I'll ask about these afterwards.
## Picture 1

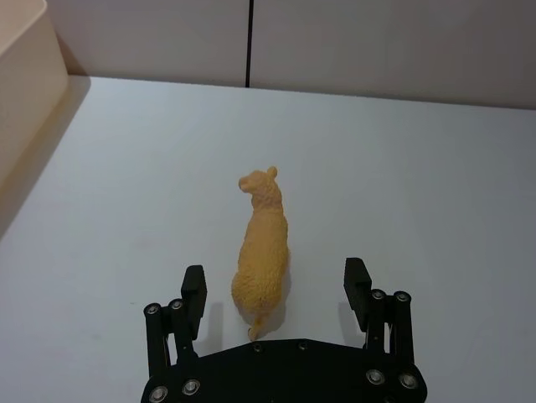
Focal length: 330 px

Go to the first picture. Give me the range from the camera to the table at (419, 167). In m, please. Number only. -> 0.312
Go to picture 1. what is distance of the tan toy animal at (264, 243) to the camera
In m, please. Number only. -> 0.178
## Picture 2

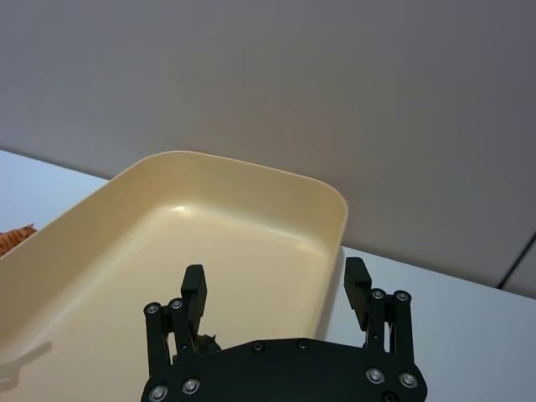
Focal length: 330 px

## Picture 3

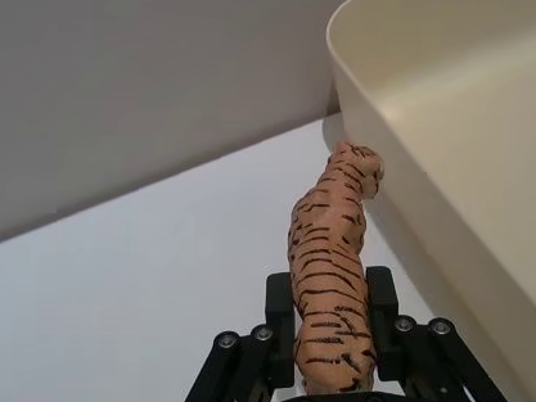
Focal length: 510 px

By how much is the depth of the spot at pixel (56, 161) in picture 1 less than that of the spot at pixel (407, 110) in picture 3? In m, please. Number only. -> 0.051
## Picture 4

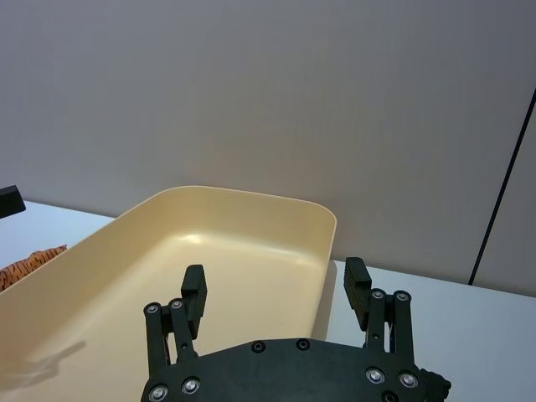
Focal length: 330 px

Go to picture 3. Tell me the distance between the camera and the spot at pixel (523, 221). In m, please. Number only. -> 0.262
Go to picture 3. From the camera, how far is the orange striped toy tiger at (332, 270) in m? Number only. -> 0.156
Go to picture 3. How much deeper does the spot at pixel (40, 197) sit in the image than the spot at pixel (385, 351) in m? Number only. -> 0.166
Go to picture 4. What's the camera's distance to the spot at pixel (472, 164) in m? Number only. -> 0.346
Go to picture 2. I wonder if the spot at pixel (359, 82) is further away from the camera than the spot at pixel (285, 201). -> no
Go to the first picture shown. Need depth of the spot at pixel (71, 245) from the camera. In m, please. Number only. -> 0.227
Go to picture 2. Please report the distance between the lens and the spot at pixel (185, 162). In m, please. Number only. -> 0.403
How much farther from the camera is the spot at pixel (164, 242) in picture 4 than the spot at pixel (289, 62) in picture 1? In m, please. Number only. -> 0.114
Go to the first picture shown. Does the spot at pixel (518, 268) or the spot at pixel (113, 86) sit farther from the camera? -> spot at pixel (113, 86)
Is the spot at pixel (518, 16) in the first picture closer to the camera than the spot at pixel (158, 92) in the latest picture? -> yes
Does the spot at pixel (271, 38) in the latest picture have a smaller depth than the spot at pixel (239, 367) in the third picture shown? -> no
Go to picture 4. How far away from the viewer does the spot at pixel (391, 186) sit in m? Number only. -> 0.386
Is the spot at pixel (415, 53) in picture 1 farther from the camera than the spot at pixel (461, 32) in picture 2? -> yes
